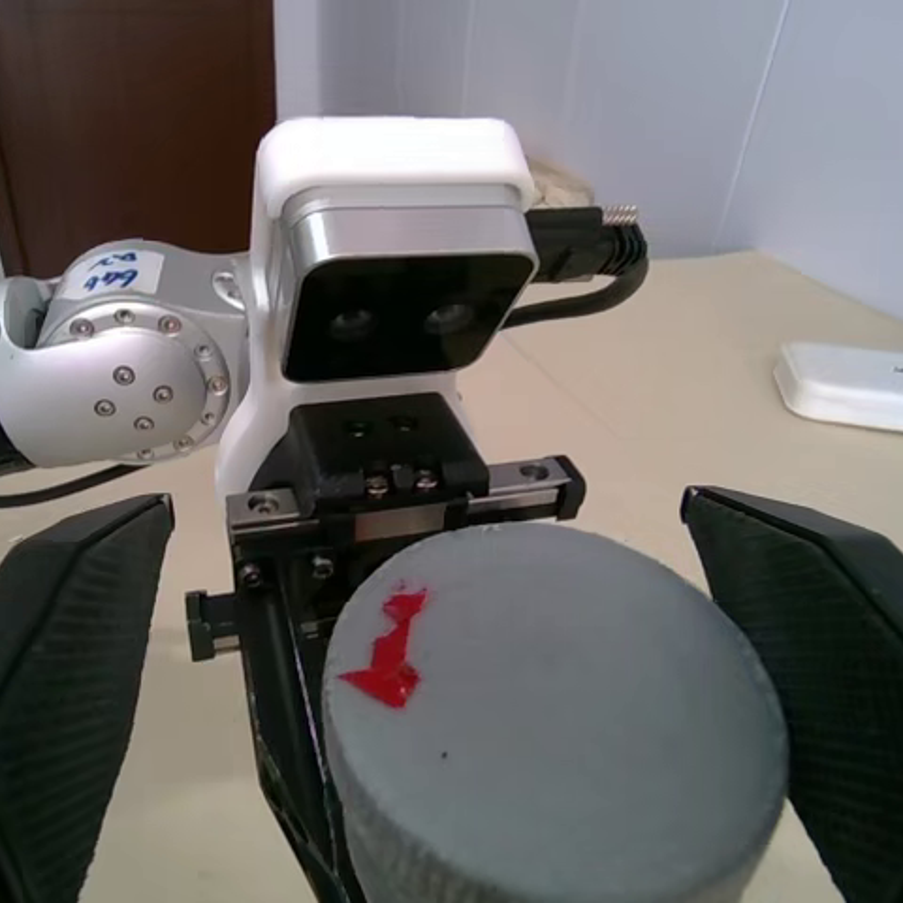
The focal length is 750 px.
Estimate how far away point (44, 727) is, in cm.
6.3
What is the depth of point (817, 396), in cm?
52.8
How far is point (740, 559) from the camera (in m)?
0.085
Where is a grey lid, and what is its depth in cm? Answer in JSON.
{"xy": [554, 697], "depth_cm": 7.7}
